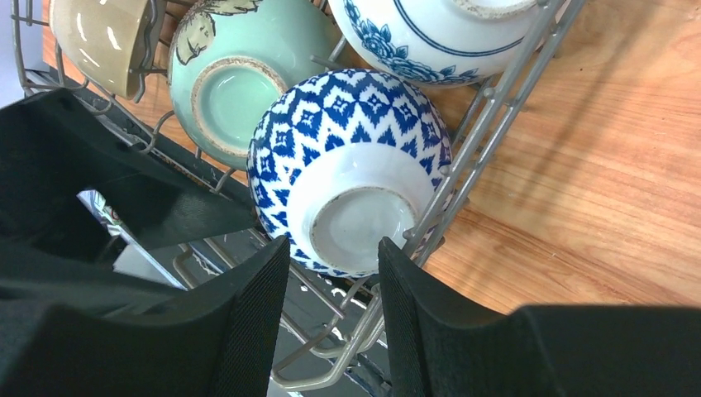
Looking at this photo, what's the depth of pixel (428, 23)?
approximately 0.132 m

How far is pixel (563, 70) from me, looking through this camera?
approximately 0.179 m

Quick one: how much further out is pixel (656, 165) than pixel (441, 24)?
approximately 0.033 m

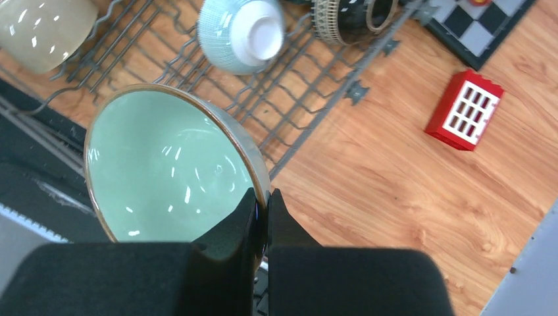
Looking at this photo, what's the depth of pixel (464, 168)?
approximately 0.431 m

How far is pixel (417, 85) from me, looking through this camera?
approximately 0.417 m

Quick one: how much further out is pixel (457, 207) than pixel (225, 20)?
approximately 0.131 m

